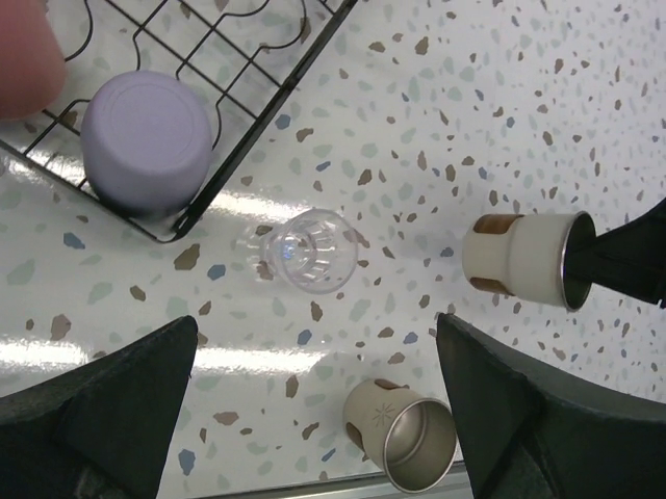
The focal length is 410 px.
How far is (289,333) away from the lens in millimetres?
367

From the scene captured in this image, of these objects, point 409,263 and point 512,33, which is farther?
point 512,33

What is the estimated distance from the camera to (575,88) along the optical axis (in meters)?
0.553

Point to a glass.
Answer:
[309,250]

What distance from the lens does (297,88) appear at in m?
0.369

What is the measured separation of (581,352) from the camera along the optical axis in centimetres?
56.2

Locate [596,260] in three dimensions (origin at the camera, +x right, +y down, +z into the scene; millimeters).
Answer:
(204, 6, 319)

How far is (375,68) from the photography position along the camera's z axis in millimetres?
407

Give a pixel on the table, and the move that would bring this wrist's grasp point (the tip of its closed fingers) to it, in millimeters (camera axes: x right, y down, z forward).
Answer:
[500,104], offset (202, -204, 338)

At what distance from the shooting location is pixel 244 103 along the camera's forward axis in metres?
0.346

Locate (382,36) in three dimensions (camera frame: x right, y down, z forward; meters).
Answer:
(0.044, -0.220, 0.411)

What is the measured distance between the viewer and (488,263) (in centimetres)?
32.7

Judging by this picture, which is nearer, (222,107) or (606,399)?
(606,399)

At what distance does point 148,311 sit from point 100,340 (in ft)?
0.125

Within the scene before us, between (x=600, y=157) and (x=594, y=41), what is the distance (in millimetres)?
165

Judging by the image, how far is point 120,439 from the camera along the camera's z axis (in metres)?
0.095

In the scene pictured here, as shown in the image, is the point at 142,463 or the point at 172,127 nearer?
the point at 142,463

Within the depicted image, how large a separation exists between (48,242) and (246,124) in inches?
6.88
